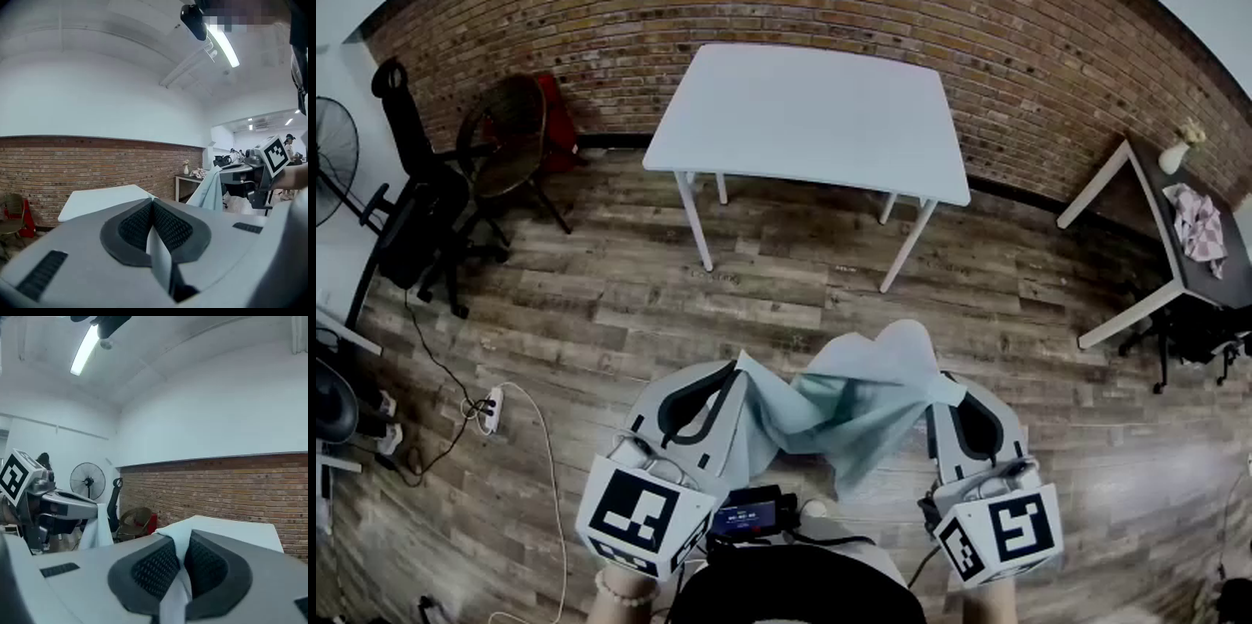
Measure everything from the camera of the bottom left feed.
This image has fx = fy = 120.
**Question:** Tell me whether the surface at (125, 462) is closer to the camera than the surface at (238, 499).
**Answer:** no

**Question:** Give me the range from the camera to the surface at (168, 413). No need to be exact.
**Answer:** 1.9 m

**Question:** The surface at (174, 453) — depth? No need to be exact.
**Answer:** 1.7 m

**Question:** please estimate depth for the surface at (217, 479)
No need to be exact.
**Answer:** 1.3 m

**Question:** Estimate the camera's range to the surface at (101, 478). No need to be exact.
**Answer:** 2.6 m

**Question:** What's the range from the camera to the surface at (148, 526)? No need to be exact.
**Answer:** 1.8 m

